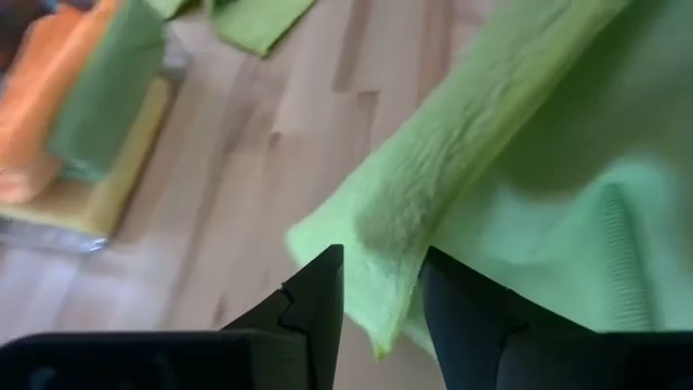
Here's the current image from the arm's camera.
Give me the in-plane correction for aiming the gripper at the orange towel located at (23, 151).
(1) 23.7 centimetres to the right; 0.4 centimetres up
(2) 23.7 centimetres to the left; 0.4 centimetres up
=> (2)
Euclidean distance, fingertips → the green towel located at (100, 109)?
(1) 28.1 centimetres
(2) 16.0 centimetres
=> (1)
How much does the wrist need to advance for the fingertips to be even with the orange towel located at (23, 151)?
(1) 30.1 centimetres
(2) 14.0 centimetres
=> (2)
